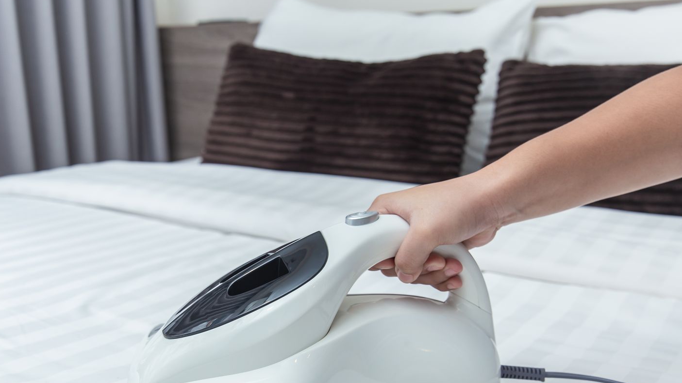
The dark plastic lid at (252, 286) and the brown ribbed cushion at (345, 113) are 1122 mm apart.
The distance from the vacuum handle at (388, 244) to the handheld vacuum cleaner at (307, 368) is 127 mm.
Seen from the camera, of the vacuum handle and the brown ribbed cushion at (345, 113) the further one is the brown ribbed cushion.
